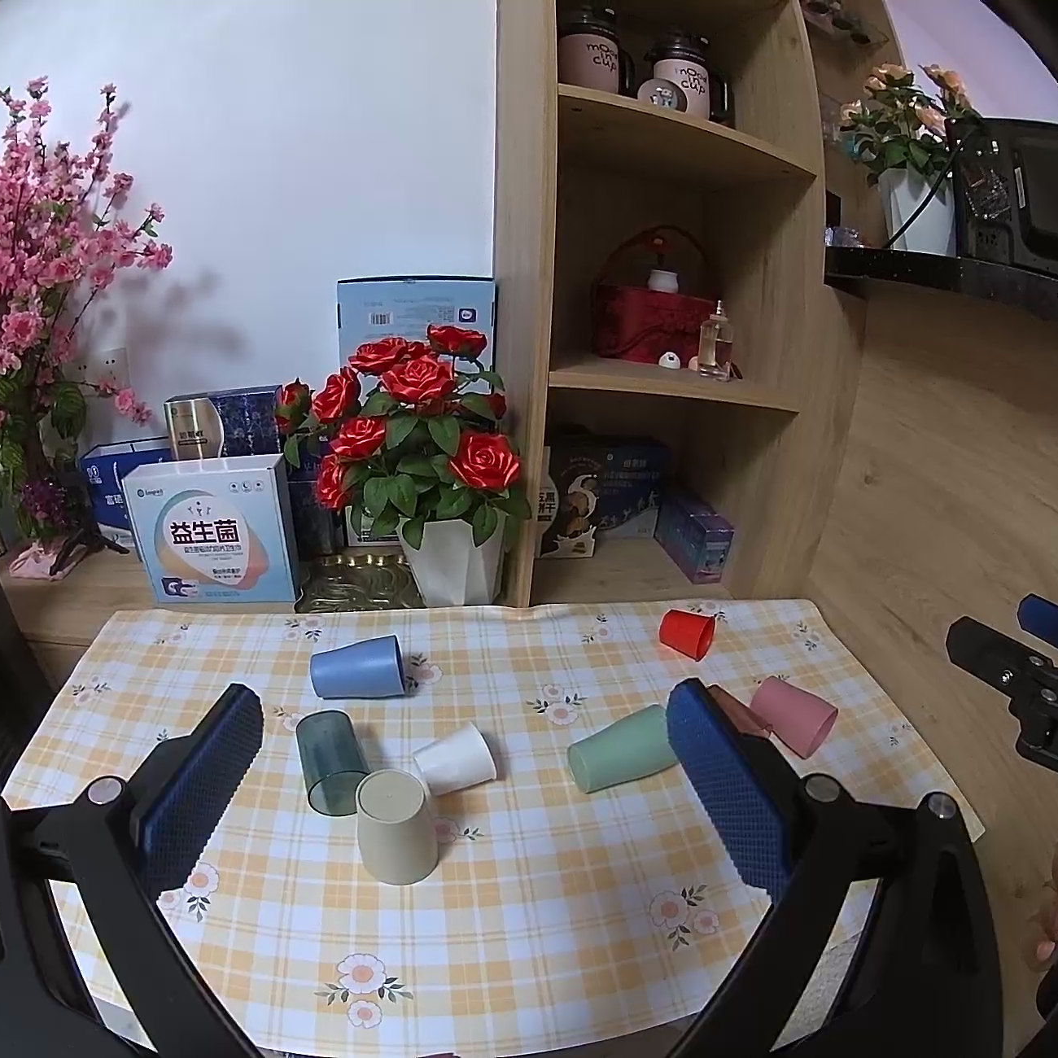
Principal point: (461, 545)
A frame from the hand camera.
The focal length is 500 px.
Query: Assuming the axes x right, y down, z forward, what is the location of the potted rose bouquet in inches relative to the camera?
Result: (-1.3, -3.9, 23.4)
